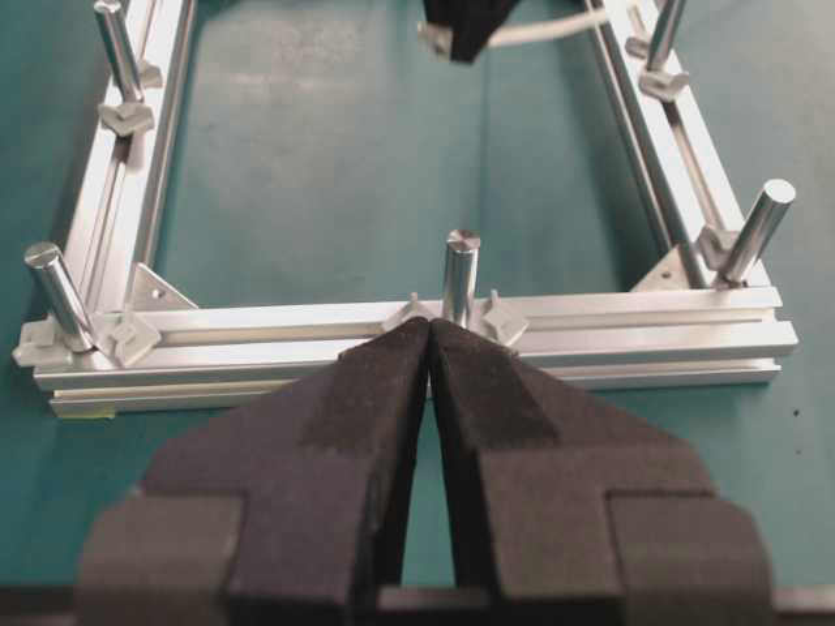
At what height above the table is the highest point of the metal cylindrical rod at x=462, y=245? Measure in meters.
0.082 m
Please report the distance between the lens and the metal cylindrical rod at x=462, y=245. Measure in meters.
0.294 m
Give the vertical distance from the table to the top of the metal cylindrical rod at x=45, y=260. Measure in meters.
0.083 m
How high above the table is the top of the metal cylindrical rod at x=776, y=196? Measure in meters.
0.083 m
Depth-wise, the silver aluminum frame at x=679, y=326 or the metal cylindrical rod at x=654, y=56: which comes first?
The silver aluminum frame
